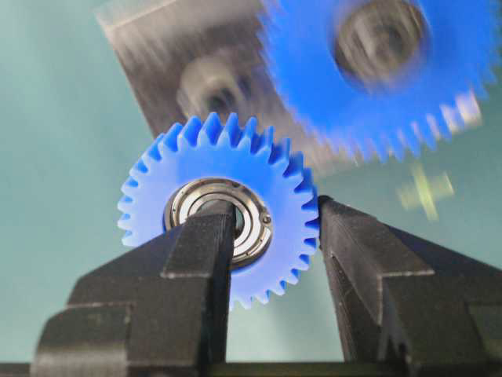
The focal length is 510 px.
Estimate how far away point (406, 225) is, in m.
0.27
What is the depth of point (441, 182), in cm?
26.4
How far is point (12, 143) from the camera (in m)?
0.29
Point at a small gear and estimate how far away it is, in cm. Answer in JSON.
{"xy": [198, 164], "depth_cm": 15.9}
